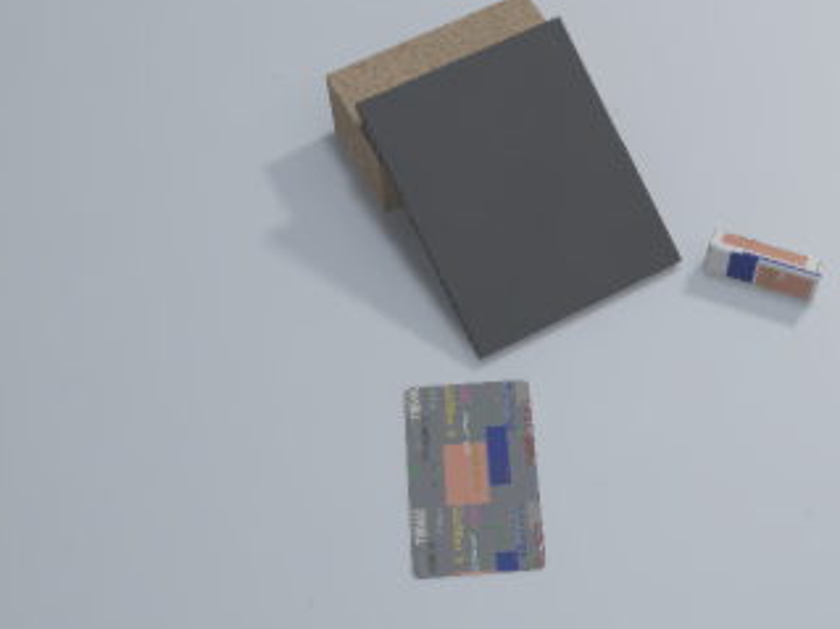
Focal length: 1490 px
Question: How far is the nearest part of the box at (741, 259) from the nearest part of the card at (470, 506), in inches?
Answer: 4

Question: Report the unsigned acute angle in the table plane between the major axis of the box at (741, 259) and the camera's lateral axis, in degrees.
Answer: 22

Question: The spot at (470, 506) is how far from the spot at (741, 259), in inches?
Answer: 6

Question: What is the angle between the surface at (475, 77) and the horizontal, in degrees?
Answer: 25

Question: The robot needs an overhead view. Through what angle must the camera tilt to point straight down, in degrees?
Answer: 30

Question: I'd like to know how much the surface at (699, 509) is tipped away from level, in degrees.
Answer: 0

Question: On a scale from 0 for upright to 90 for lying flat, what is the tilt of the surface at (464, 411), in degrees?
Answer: 90

